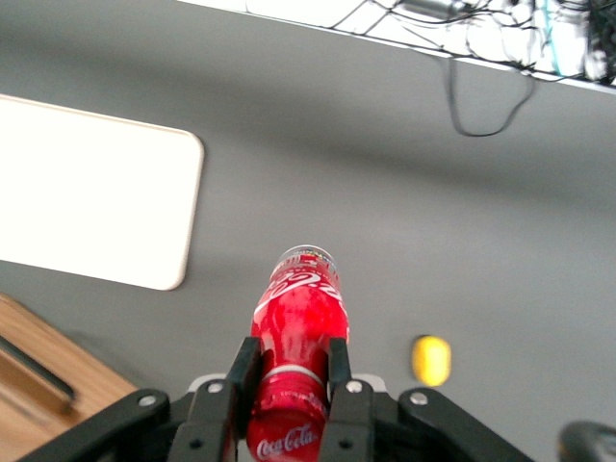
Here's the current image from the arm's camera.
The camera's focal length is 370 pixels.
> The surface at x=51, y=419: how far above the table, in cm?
14.9 cm.
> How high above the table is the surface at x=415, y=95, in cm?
0.0 cm.
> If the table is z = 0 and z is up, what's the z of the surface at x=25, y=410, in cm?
15.8 cm.
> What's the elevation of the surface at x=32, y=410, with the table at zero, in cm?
15.3 cm.
